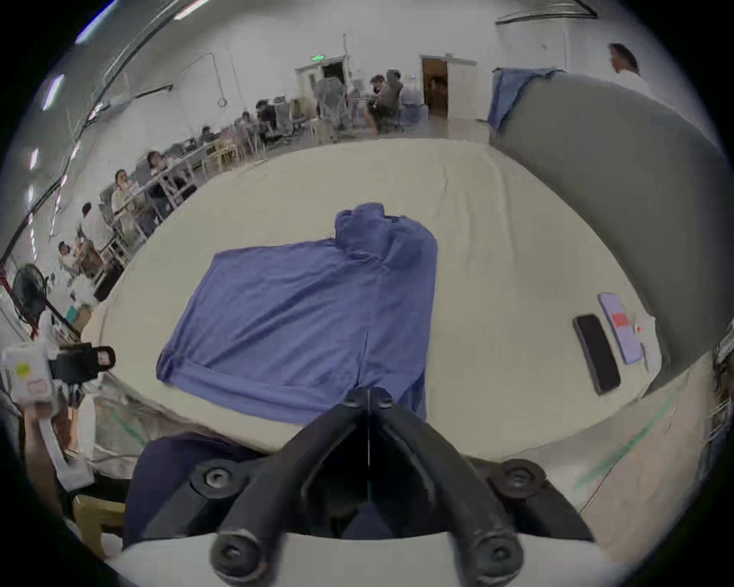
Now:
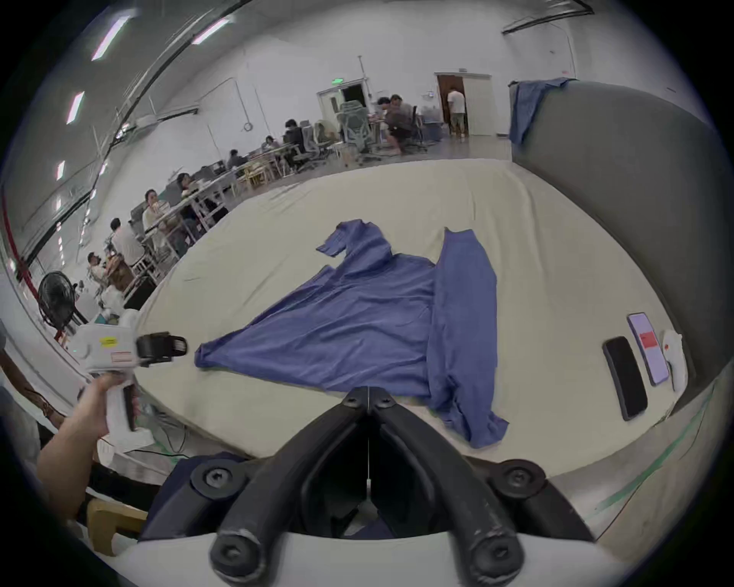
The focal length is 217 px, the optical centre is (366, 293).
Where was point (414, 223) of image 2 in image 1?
[384, 200]
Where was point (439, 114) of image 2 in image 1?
[419, 95]
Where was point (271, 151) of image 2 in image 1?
[244, 127]
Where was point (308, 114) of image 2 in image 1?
[285, 91]
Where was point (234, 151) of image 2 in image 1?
[206, 128]
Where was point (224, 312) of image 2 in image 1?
[190, 293]
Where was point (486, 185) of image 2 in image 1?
[460, 166]
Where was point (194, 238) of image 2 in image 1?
[162, 217]
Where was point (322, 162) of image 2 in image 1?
[296, 138]
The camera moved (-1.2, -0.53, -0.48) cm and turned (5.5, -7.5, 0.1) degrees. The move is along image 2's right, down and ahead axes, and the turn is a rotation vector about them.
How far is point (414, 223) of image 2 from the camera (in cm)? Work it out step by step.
Same point in image 1: (384, 200)
Lens distortion: small
Corrected for the turn = (384, 200) rotated by (-5.5, 7.5, -0.1) degrees = (412, 222)
Disparity in x = 412 - 414 = -2 px, too small to triangulate
Depth ≈ 59.9 cm
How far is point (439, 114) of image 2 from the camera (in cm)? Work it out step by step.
Same point in image 1: (419, 95)
Lens distortion: too large to triangulate
Depth ≈ 456.5 cm
